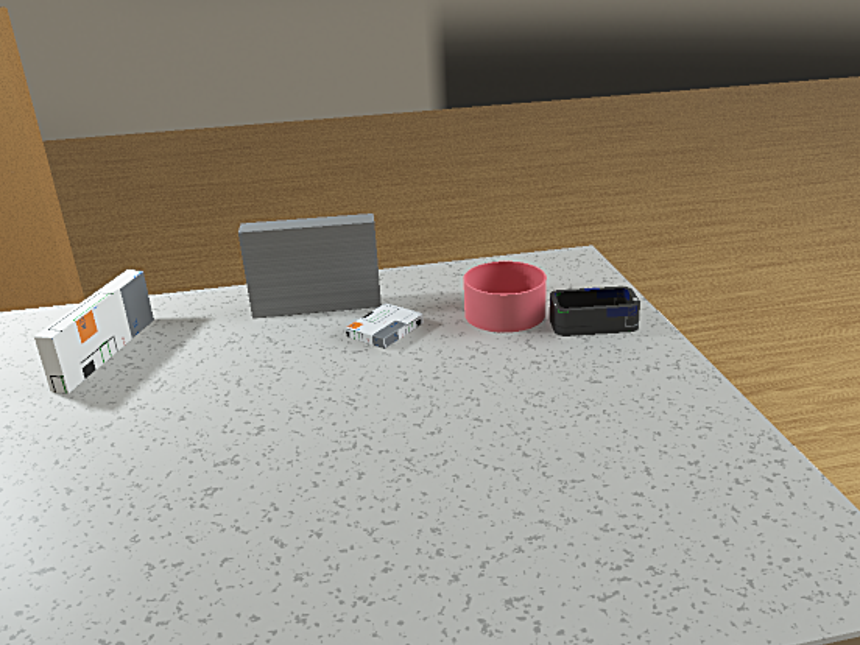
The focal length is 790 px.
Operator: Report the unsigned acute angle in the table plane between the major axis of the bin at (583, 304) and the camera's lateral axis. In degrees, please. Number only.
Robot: 2
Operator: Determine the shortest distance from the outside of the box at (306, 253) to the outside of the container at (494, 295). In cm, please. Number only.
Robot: 9
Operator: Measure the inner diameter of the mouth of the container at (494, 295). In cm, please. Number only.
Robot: 8
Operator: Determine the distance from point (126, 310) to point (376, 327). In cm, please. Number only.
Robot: 25
